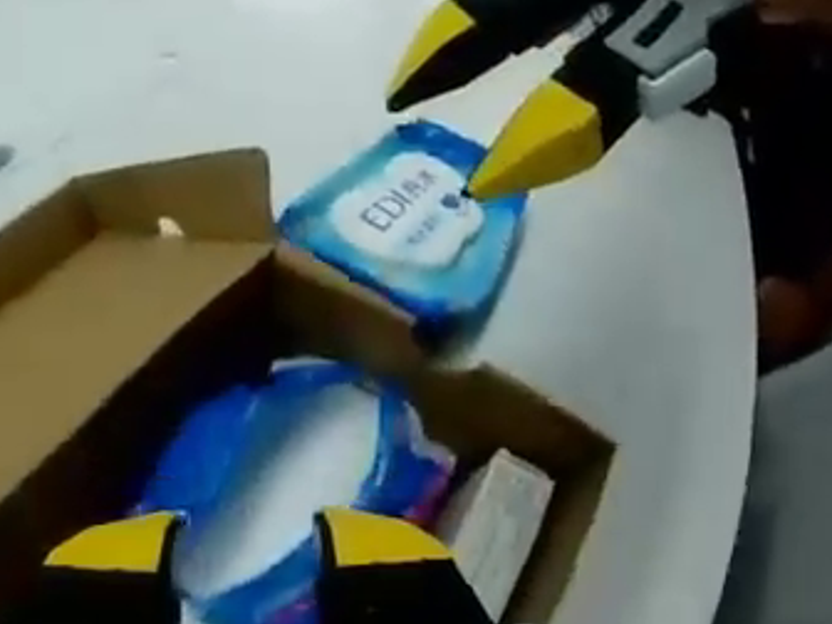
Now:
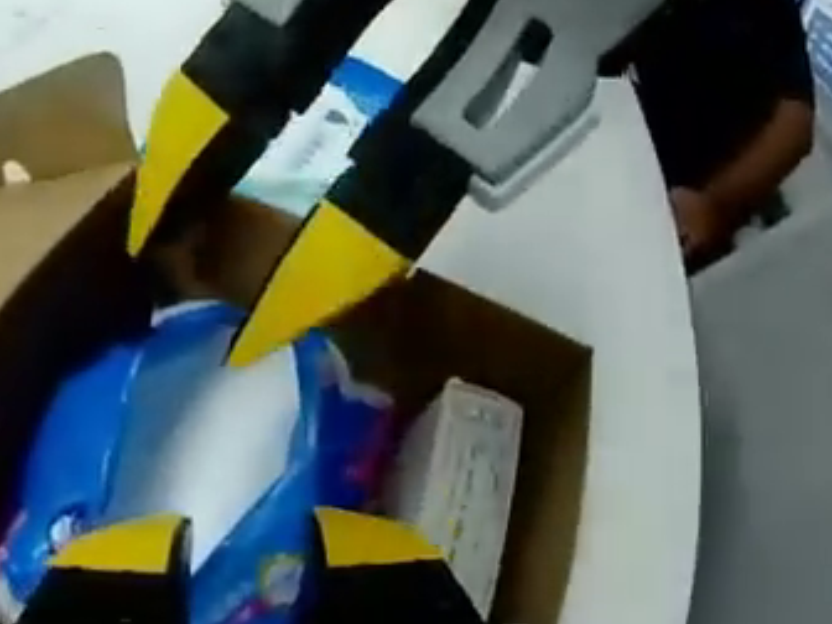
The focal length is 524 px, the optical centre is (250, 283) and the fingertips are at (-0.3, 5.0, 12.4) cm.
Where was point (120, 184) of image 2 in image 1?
[261, 261]
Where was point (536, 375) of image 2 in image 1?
[568, 458]
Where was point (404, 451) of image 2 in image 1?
[453, 502]
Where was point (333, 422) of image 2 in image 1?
[399, 471]
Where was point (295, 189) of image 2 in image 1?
[405, 267]
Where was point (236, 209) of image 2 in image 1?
[353, 286]
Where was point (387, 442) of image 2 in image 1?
[443, 492]
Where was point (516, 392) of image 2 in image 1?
[550, 468]
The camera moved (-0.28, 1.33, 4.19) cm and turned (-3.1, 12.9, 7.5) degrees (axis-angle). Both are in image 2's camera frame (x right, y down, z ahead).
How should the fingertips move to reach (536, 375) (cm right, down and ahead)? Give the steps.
Match in image 1: (568, 458)
Lens distortion: too large to triangulate
Estimated depth ≈ 14.1 cm
Right of the camera ≈ 8.7 cm
Down from the camera ≈ 2.8 cm
Offset = (right, down, depth) - fingertips = (8.7, 2.8, 14.1) - (-0.3, 5.0, 12.4) = (9.0, -2.2, 1.7) cm
Between the fingers? no
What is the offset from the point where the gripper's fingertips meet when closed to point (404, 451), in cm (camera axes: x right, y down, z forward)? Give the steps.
Match in image 1: (453, 502)
Lens distortion: too large to triangulate
Estimated depth ≈ 15.6 cm
Right of the camera ≈ 4.9 cm
Down from the camera ≈ 5.4 cm
Offset = (right, down, depth) - fingertips = (4.9, 5.4, 15.6) - (-0.3, 5.0, 12.4) = (5.2, 0.4, 3.2) cm
Between the fingers? no
